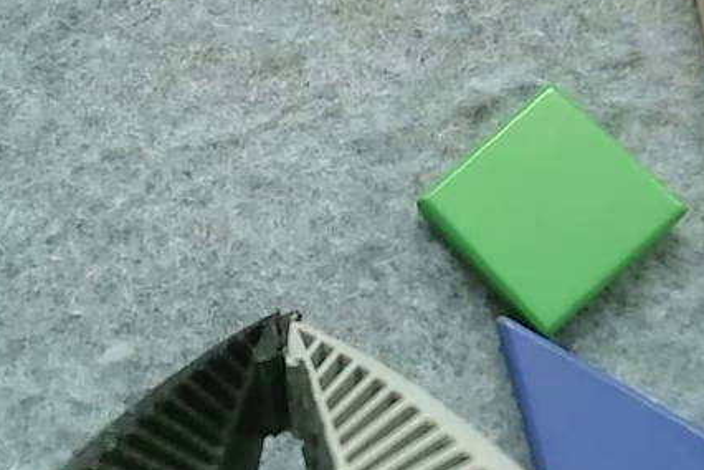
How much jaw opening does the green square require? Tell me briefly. Roughly 1.4 inches.
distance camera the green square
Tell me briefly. Roughly 5.4 inches.
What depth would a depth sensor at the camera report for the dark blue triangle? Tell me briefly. Approximately 4.9 inches.
